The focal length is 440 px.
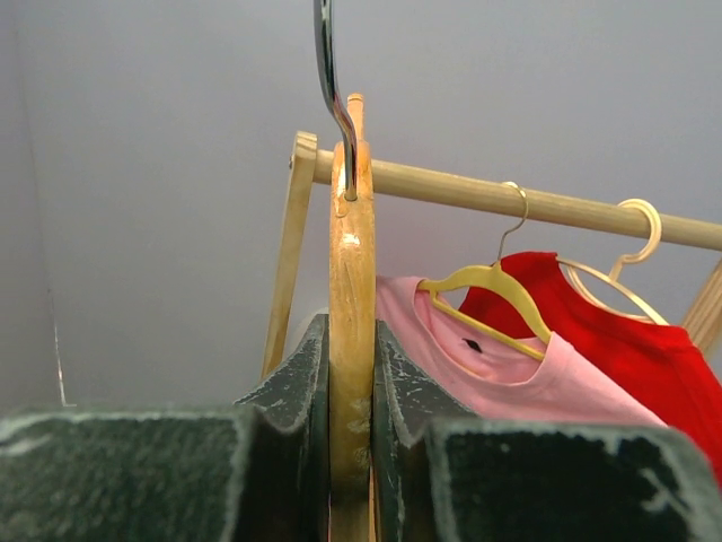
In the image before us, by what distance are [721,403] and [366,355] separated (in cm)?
39.4

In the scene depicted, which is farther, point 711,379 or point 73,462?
point 711,379

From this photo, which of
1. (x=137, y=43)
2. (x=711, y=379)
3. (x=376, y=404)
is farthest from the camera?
(x=137, y=43)

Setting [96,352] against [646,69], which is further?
[96,352]

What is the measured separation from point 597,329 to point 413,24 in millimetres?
450

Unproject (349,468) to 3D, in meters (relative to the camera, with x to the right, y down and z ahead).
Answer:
(-0.003, 0.047, 0.106)

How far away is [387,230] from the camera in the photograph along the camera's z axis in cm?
74.2

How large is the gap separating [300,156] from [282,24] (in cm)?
32.6

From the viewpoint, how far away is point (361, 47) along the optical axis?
593 mm

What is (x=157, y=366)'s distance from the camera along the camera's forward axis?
0.792 m

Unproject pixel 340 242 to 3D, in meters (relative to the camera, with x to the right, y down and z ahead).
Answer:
(-0.005, -0.008, 0.108)

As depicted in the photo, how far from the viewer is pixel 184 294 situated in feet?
2.407

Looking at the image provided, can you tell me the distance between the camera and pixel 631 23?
2.061ft

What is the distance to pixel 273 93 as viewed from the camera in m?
0.605

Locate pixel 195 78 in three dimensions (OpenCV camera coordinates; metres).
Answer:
(-0.217, -0.259, 0.580)

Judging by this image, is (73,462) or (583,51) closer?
(73,462)

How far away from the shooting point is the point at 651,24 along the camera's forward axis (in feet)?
2.079

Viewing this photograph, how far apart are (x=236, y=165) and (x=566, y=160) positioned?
52.8 centimetres

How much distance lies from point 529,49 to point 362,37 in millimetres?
242

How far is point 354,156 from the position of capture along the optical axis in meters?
0.112

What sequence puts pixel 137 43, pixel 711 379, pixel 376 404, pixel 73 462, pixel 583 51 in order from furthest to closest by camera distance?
pixel 583 51
pixel 137 43
pixel 711 379
pixel 376 404
pixel 73 462

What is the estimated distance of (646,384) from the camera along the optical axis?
16.09 inches

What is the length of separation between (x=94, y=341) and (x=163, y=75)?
1.498 feet
